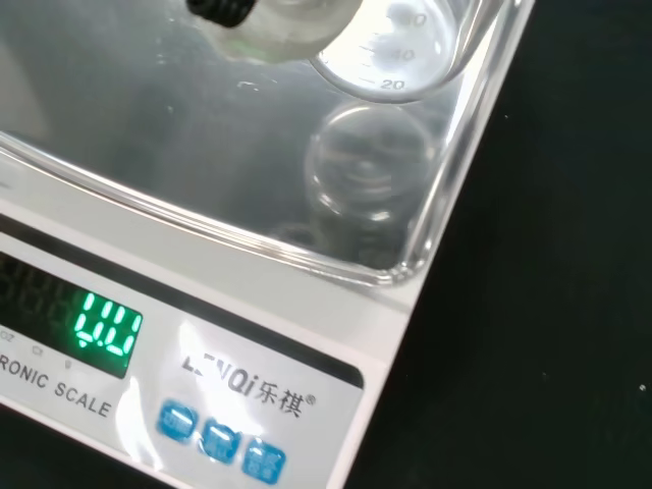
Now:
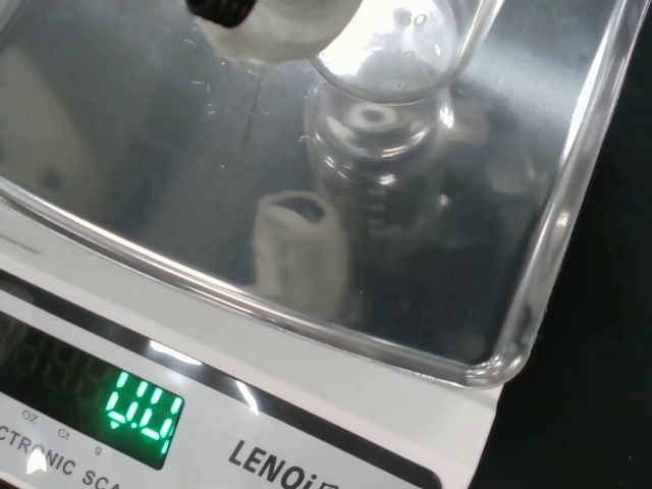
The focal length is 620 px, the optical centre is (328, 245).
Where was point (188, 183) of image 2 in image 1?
[145, 126]
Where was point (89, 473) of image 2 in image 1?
[60, 385]
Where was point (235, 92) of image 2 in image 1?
[186, 50]
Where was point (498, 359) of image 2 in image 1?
[404, 264]
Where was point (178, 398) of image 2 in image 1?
[138, 316]
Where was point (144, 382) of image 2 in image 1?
[108, 302]
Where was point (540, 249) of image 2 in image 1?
[442, 177]
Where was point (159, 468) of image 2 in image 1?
[122, 377]
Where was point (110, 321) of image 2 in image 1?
[78, 248]
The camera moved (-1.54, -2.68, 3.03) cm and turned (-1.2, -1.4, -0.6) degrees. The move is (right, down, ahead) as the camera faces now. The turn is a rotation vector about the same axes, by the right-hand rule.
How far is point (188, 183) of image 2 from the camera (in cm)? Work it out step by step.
In image 1: (145, 126)
Lens distortion: small
Corrected for the turn = (145, 126) rotated by (1.2, 1.4, 0.6) degrees = (162, 112)
Shift in y = 112 - 183 = -71 px
Pixels from centre = 112 - 245 = -133 px
Depth = (focal length * move down - pixels from centre * move ahead) / shift = (620 * (-2.68) - (-133) * 3.03) / (-71) = (-1661.6 - (-402.99)) / (-71) = -1258.61 / (-71) = 17.7 cm
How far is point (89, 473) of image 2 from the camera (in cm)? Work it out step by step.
In image 1: (60, 385)
Lens distortion: small
Corrected for the turn = (60, 385) rotated by (1.2, 1.4, 0.6) degrees = (78, 367)
Shift in y = 367 - 473 = -106 px
Pixels from centre = 367 - 245 = 122 px
Depth = (focal length * move down - pixels from centre * move ahead) / shift = (620 * (-2.68) - 122 * 3.03) / (-106) = (-1661.6 - 369.66) / (-106) = -2031.26 / (-106) = 19.2 cm
